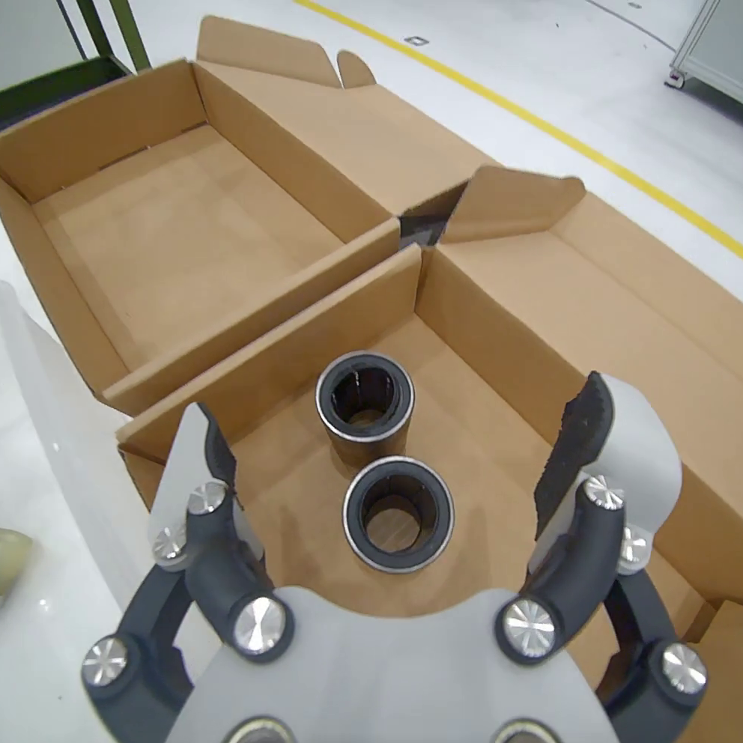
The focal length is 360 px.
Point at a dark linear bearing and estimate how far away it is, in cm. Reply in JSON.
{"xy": [401, 481], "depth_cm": 18.3}
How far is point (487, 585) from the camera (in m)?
0.214
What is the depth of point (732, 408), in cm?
27.6
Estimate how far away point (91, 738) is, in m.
0.169
